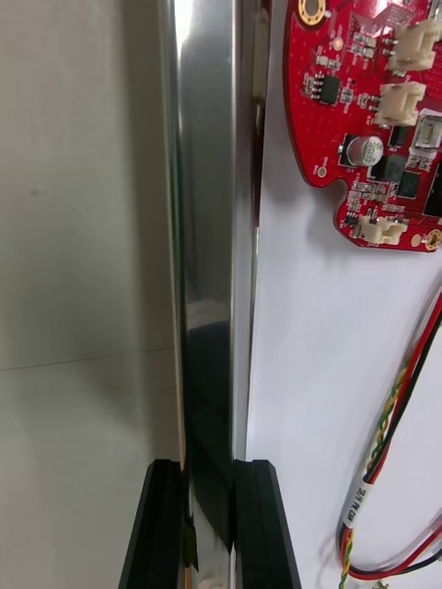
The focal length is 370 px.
| the round red circuit board near 372,121 camera depth (centimetres) | 9.2 |
| lens-to-pixel 40,529 distance (centimetres) | 11.5 |
| greater camera distance (pixel 133,125, pixel 378,510) | pixel 378,510 |
| which farther pixel 159,347 or pixel 17,173 | pixel 159,347 |
| pixel 73,79 depth (from camera) (centimetres) | 7.8 |
| point-to-point distance pixel 159,347–the round red circuit board near 372,121 (centimetres) | 8.3 |
| depth reading for pixel 360,390 (centimetres) | 13.8 |
